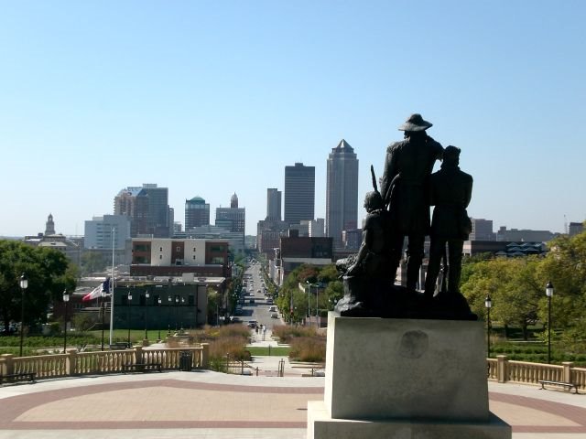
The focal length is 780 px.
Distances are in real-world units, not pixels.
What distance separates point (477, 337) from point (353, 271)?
257 cm

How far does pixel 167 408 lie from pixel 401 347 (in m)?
11.3

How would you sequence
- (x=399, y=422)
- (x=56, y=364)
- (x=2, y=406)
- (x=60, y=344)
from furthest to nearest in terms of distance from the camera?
(x=60, y=344)
(x=56, y=364)
(x=2, y=406)
(x=399, y=422)

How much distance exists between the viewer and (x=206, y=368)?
32.7 meters

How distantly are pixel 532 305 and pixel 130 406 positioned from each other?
4479 centimetres

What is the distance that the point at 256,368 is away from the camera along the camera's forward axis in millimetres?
36719

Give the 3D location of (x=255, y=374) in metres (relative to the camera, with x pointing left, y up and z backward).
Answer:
(1.71, -7.14, -35.69)

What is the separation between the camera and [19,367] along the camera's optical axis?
29.0 meters

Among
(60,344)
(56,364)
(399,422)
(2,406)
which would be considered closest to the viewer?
(399,422)

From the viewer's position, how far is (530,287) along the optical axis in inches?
2421

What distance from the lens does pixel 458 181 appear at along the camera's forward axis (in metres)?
14.5

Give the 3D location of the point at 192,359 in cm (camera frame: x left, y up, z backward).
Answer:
(420, -589, -3250)

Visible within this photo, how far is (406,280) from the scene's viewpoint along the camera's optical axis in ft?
50.8

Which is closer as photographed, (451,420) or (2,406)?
(451,420)

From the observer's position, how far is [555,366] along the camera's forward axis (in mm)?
28516

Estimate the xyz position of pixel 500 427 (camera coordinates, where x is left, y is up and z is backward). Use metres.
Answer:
(-3.61, -3.63, -13.51)

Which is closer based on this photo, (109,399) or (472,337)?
(472,337)

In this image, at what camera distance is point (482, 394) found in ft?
45.8

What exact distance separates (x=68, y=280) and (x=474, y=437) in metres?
70.9

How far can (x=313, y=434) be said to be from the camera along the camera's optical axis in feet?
45.0

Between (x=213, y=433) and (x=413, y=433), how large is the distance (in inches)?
295

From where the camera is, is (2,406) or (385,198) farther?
(2,406)

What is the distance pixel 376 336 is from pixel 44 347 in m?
41.8
